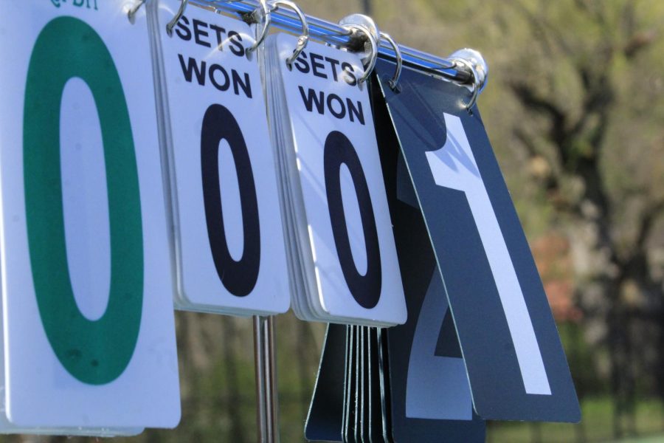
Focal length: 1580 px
The black number 0 at [212, 201] — real length?
(A) 0.089 m (B) 0.134 m
(A) 0.089 m
Tell me which of the white number 1 and the green number 0 at [46, 203] is more distant from the lens.
(A) the green number 0 (B) the white number 1
(B) the white number 1
